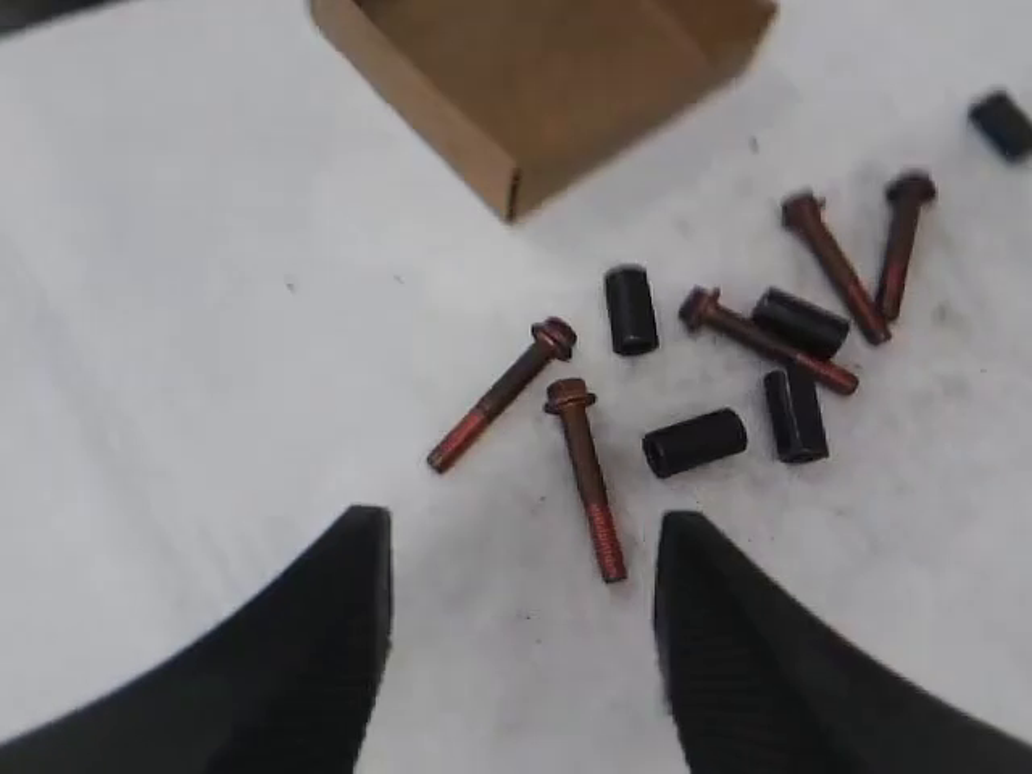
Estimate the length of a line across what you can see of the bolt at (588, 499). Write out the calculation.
Physical span ≈ 7.3 cm
Edges: (566, 379), (603, 580)
Span in the image = √((603 - 566)² + (580 - 379)²) = 204 px
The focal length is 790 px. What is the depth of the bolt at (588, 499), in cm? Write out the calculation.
Distance from the camera = focal length · physical span / span in the image = 790 · 7.3 / 204 = 28.3 cm
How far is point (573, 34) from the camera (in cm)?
40.1
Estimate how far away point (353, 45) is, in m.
0.364
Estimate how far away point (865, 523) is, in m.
0.302
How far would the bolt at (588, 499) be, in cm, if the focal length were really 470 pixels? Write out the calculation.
Distance from the camera = focal length · physical span / span in the image = 470 · 7.3 / 204 = 16.8 cm
